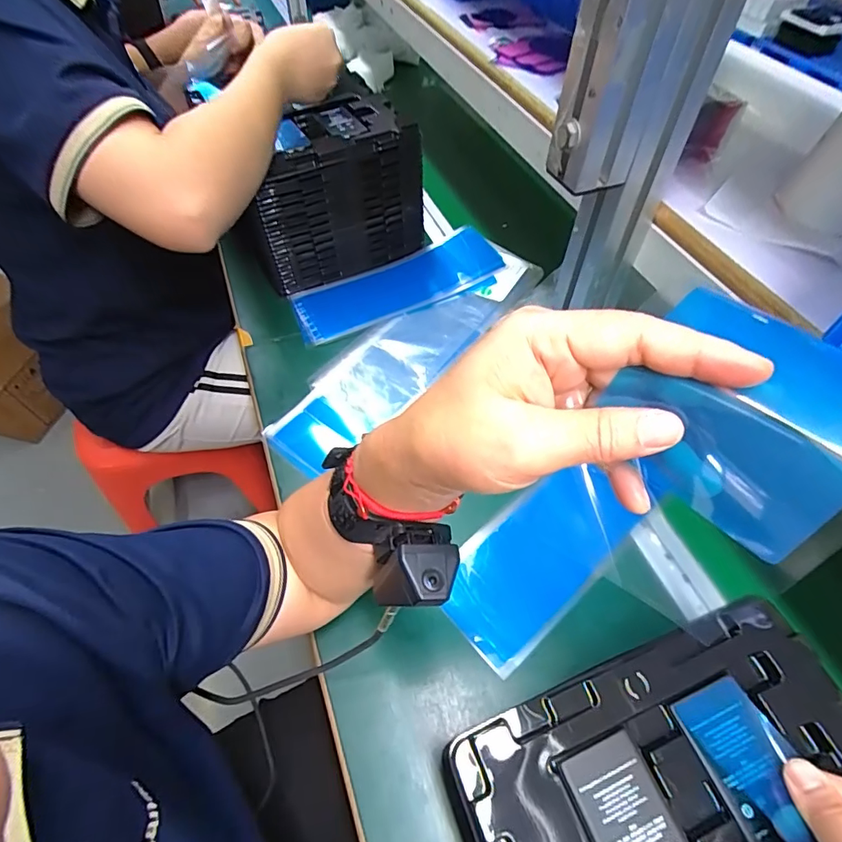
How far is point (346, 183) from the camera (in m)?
0.55
